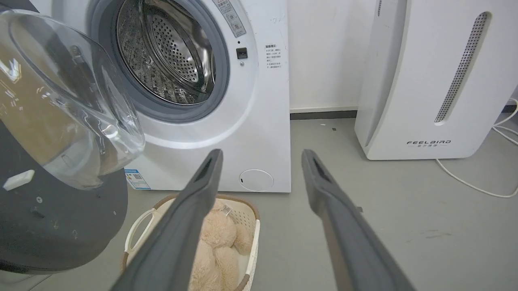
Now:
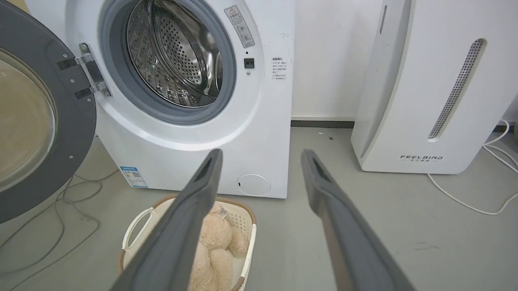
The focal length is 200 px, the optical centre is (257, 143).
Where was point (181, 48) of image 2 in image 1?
[175, 46]
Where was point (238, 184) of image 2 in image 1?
[241, 180]
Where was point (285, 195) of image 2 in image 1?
[289, 189]
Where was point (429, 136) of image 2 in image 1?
[436, 119]
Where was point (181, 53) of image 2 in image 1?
[175, 51]
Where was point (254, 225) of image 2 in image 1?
[257, 221]
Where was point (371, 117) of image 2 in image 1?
[373, 104]
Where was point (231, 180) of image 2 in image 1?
[233, 176]
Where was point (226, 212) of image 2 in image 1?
[228, 209]
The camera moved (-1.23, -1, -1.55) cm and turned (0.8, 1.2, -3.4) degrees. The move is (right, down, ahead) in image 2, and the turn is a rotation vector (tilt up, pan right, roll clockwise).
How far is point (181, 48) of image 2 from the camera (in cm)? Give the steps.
Match in image 1: (175, 46)
Lens distortion: small
Corrected for the turn = (175, 46) rotated by (-0.8, -1.2, 3.4) degrees = (176, 44)
Parallax in x = 176 - 181 = -5 px, too small to triangulate
Depth by eye: about 80.7 cm
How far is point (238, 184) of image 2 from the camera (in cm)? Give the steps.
Match in image 1: (241, 180)
Lens distortion: small
Corrected for the turn = (241, 180) rotated by (-0.8, -1.2, 3.4) degrees = (234, 182)
Parallax in x = 234 - 238 = -4 px, too small to triangulate
Depth by eye: about 67.5 cm
